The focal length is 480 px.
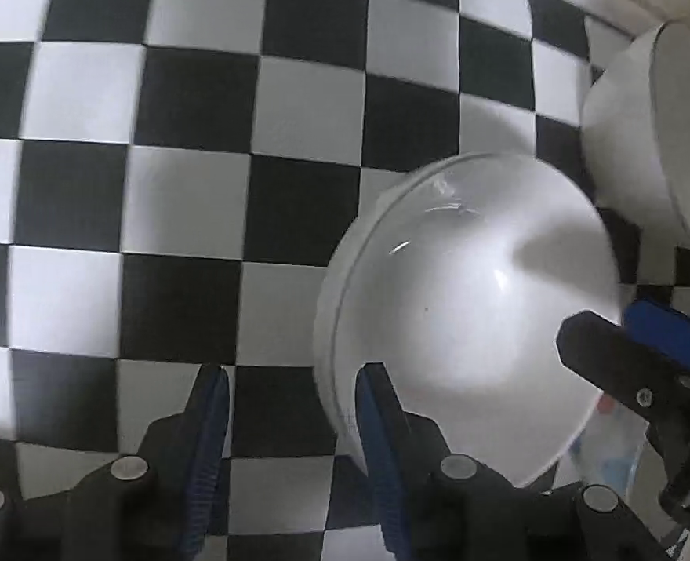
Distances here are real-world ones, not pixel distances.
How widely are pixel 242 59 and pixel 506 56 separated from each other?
126 millimetres

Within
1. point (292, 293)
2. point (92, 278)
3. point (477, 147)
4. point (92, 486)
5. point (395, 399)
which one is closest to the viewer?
point (92, 486)

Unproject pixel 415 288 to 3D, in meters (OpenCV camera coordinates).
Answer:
(0.029, 0.003, 0.192)

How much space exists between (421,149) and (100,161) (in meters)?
0.126

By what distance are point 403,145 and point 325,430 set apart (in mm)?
120

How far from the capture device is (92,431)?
0.158m

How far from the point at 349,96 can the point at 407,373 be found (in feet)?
0.372

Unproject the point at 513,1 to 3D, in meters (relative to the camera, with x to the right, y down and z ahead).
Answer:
(0.090, -0.138, 0.203)

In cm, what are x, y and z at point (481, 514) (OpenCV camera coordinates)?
(2.2, 3.7, 6.8)

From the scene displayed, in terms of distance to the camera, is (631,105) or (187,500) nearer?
(187,500)

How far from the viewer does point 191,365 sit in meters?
0.169

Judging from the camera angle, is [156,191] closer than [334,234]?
Yes

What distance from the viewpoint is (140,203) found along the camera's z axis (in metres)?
0.157

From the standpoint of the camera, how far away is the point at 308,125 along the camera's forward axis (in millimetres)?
174

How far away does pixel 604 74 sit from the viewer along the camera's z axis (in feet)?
0.684

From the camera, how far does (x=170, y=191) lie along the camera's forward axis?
0.524ft

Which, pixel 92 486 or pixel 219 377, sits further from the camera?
pixel 219 377

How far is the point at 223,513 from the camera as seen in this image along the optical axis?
7.04 inches

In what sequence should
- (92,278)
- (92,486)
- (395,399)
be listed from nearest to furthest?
1. (92,486)
2. (395,399)
3. (92,278)

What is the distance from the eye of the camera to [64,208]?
147mm

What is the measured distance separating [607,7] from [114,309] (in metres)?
0.312

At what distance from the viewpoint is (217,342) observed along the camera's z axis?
171 mm

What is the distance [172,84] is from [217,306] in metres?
0.084
